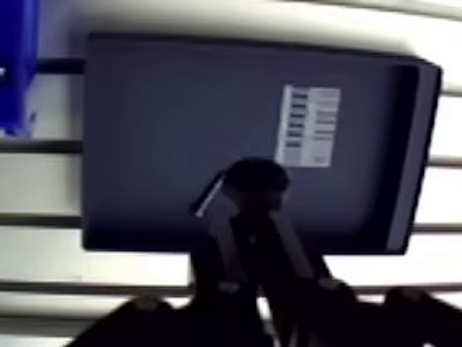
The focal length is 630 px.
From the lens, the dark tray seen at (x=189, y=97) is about 0.367 meters away.
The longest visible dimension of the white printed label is 0.050 meters.
